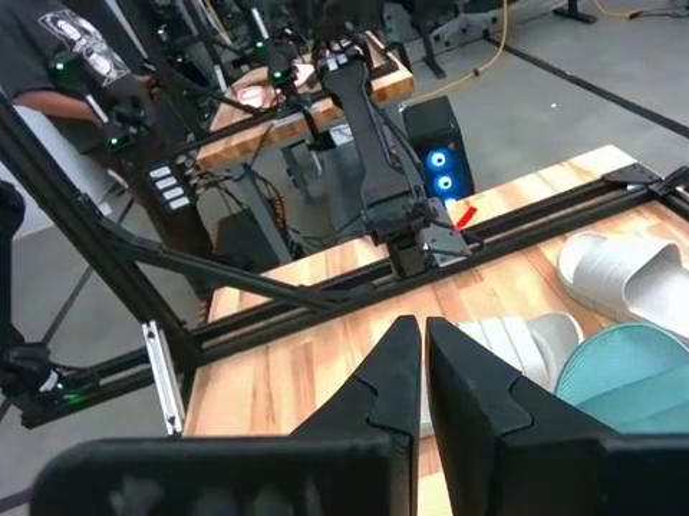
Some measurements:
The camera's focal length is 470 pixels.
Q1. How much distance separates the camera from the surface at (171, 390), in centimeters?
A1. 65.6 cm, roughly.

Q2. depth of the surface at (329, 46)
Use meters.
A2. 0.672 m, roughly.

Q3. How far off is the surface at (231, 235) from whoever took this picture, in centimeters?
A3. Around 285.1 cm.

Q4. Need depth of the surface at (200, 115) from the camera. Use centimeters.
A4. Roughly 181.1 cm.

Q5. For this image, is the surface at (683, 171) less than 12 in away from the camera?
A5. nope

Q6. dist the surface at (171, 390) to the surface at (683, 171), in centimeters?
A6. 77.0 cm

